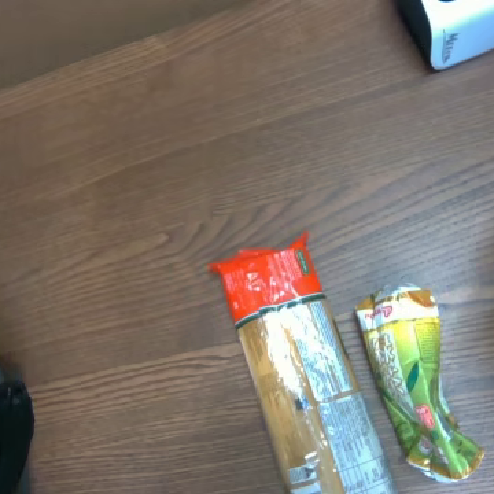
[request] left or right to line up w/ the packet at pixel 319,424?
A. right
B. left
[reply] A. right
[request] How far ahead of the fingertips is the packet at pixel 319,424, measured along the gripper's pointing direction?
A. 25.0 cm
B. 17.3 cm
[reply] B. 17.3 cm
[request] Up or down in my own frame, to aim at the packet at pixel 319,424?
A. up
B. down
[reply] B. down
